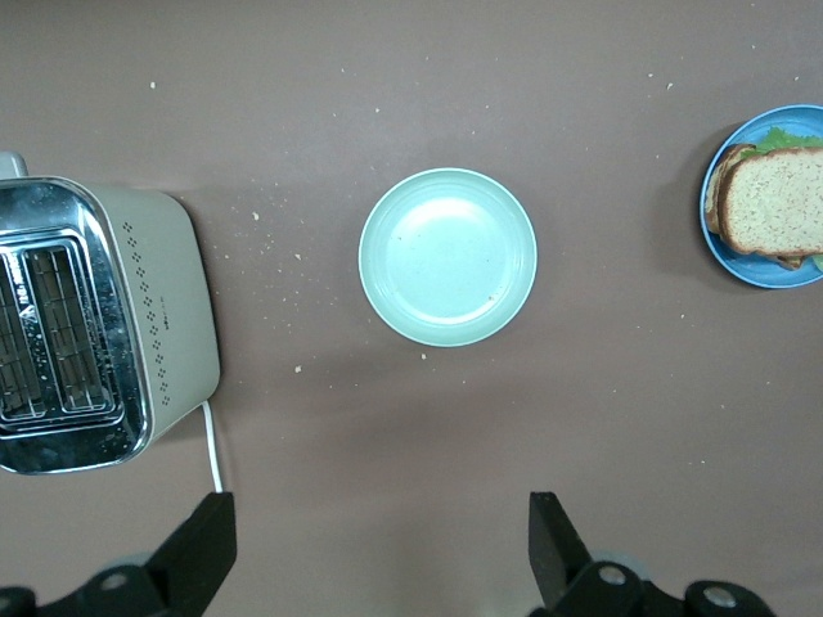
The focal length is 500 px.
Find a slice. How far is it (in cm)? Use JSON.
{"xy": [769, 205], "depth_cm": 51.3}
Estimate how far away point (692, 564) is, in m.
0.642
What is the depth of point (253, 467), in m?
0.616
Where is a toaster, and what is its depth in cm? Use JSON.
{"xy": [109, 359], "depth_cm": 40.8}
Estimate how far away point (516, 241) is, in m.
0.560
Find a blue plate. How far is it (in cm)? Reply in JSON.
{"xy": [446, 243], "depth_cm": 56.8}
